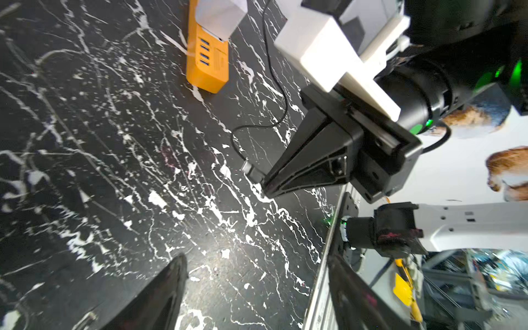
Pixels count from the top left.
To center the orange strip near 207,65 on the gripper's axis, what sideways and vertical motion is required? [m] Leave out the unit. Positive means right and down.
(-0.066, -0.083)
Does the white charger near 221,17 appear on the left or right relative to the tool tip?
left
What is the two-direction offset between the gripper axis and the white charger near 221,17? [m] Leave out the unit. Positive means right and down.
(-0.047, -0.136)
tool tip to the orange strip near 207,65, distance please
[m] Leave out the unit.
0.232
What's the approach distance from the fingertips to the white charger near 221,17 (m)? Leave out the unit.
0.231
